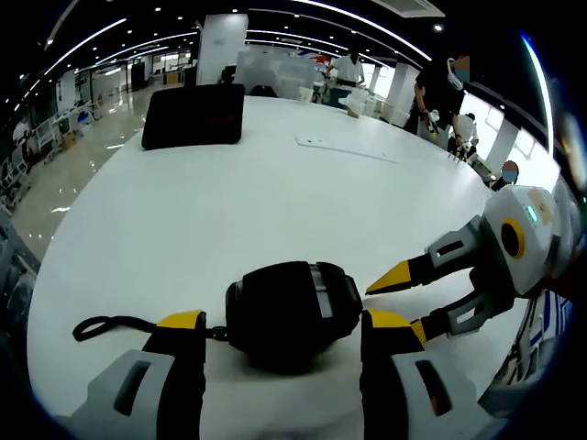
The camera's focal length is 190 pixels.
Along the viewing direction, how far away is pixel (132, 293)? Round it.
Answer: Estimated at 14 centimeters.
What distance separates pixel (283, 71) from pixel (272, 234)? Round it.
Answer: They're about 102 centimeters apart.
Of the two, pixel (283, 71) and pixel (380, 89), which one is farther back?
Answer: Pixel (380, 89) is the more distant one.
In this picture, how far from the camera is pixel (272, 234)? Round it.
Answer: Maybe 23 centimeters.
